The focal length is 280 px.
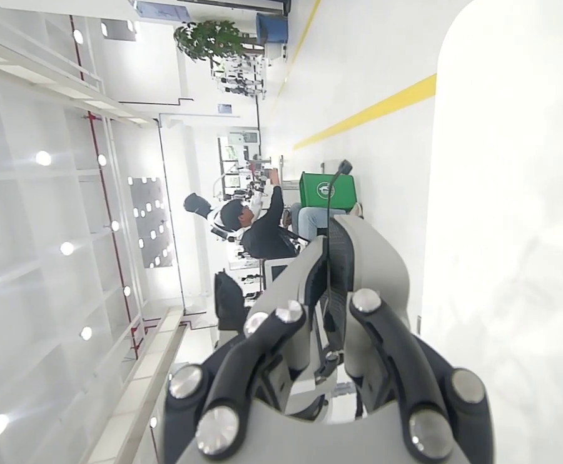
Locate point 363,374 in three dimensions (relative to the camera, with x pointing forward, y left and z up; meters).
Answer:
(0.089, -0.028, -0.047)

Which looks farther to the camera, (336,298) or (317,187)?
(317,187)

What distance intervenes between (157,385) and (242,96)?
6.902 meters

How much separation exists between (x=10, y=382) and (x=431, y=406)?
6264 mm

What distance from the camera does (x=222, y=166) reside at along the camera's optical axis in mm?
7377

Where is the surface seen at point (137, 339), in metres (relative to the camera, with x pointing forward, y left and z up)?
(7.485, 3.380, -2.644)

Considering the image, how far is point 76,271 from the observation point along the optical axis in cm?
608.3

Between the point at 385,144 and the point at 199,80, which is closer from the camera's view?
the point at 385,144

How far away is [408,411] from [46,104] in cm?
751.7

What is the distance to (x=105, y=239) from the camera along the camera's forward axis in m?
6.935

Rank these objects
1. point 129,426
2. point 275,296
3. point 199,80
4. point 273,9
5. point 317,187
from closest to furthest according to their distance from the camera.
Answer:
point 275,296
point 317,187
point 273,9
point 129,426
point 199,80

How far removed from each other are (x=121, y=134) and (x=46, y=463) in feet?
21.120

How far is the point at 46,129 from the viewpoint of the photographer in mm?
5789

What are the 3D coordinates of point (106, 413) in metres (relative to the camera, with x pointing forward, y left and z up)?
(6.153, 3.345, -3.591)

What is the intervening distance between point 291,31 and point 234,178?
363.1 cm

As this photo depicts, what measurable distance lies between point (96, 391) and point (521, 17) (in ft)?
24.997

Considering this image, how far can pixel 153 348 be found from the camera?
23.872 feet

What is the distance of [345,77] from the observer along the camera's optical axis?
2424 mm

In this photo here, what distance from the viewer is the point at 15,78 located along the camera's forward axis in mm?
5252

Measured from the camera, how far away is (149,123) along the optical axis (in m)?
7.501

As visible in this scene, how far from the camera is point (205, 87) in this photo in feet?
23.158

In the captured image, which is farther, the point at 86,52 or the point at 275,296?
the point at 86,52

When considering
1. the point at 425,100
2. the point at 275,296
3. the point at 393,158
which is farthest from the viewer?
the point at 393,158
